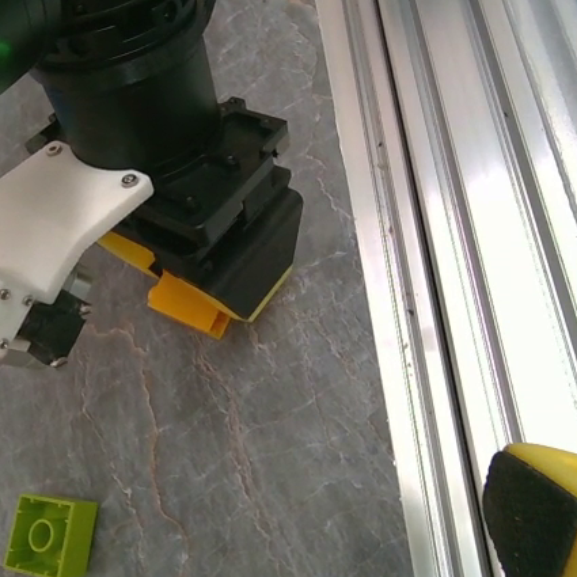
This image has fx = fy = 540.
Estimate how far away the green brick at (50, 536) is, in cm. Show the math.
True size ≈ 3.7 cm
Edge pixels: (11, 529), (91, 544)
Apparent size = √((91 − 11)² + (544 − 529)²) = 81 px
Depth = focal length × true size ÷ apparent size = 540 × 3.7 ÷ 81 = 24.7 cm
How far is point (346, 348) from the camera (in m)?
0.240
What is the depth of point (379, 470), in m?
0.217
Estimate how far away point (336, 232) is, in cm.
26.3
